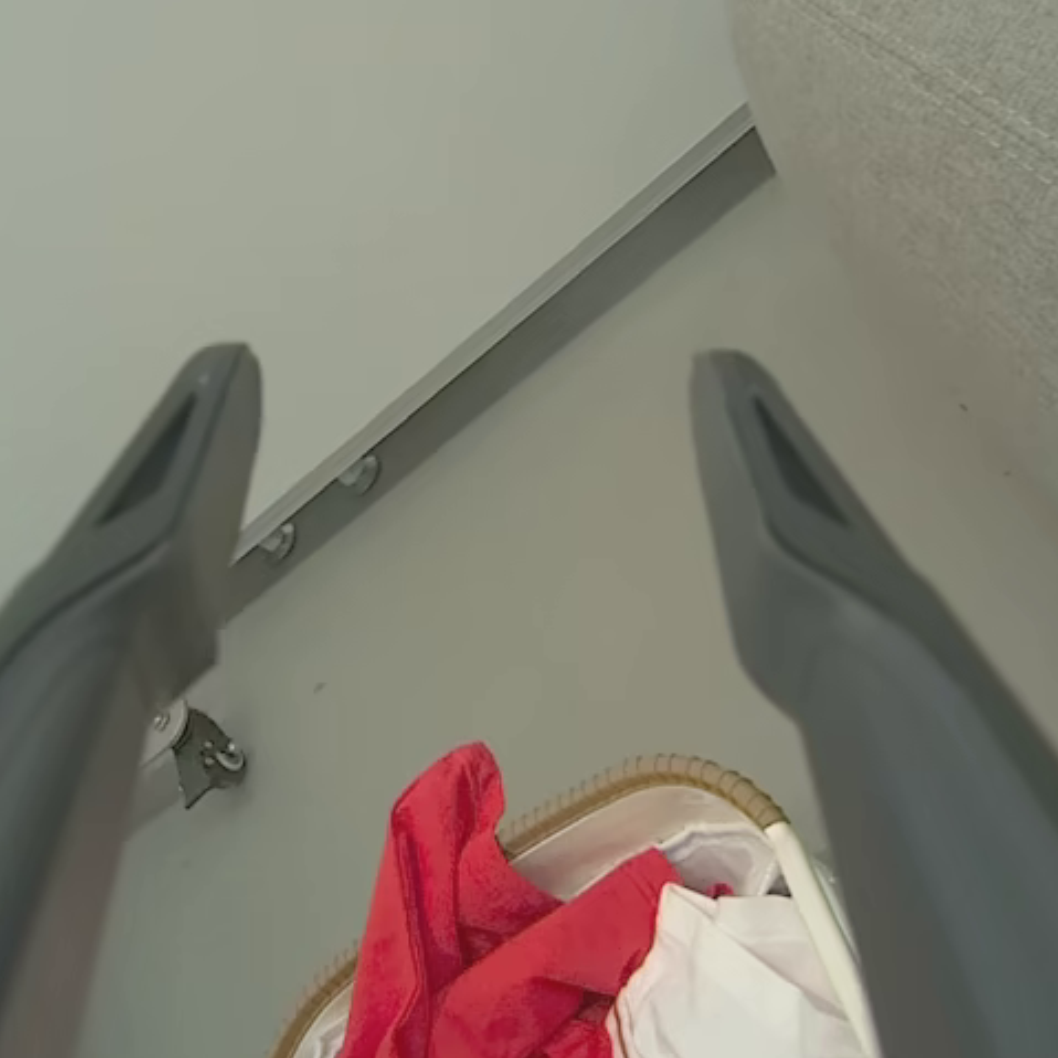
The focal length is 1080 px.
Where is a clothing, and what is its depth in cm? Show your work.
Pixel: (491, 959)
Opposite edges: (371, 908), (629, 969)
Span in the image = √((629 - 371)² + (969 - 908)²) = 265 px
True span ≈ 11.5 cm
Distance from the camera = focal length × true span / span in the image = 1080 × 11.5 / 265 = 46.9 cm
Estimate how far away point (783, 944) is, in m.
0.41
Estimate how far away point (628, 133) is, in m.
0.76
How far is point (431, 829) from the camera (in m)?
0.49
